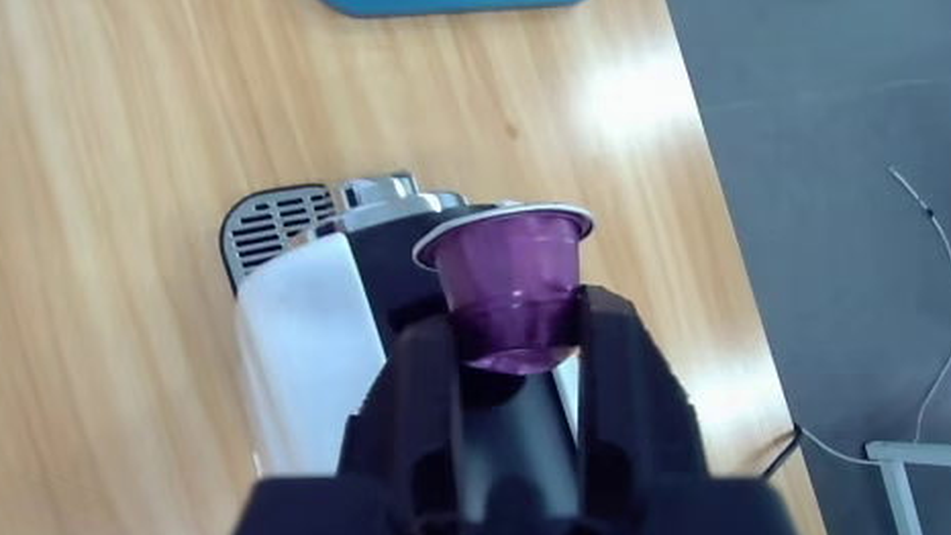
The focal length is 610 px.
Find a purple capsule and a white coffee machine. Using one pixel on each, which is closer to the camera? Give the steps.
Purple capsule: pixel (503, 278), depth ≈ 11.2 cm
White coffee machine: pixel (311, 350), depth ≈ 17.3 cm
Depths: 11.2 < 17.3
Answer: purple capsule
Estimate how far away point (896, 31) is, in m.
2.037
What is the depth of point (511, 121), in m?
0.444
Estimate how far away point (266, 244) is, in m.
0.339
